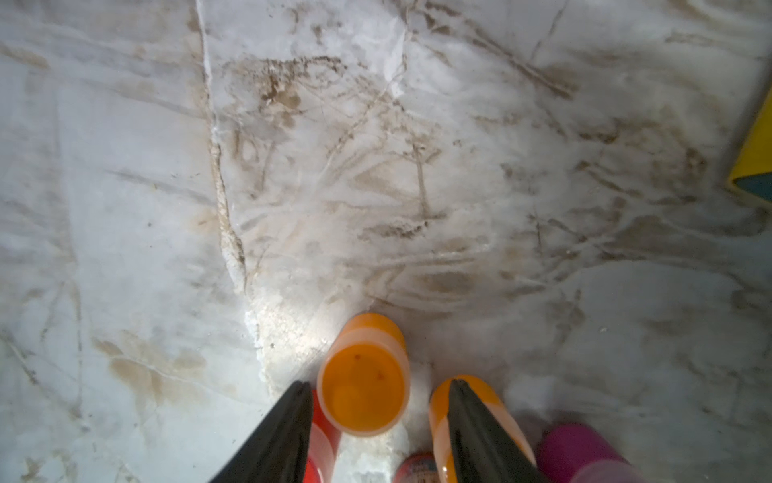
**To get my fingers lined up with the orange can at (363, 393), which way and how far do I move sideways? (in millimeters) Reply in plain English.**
Roughly 7 mm to the left for the orange can at (363, 393).

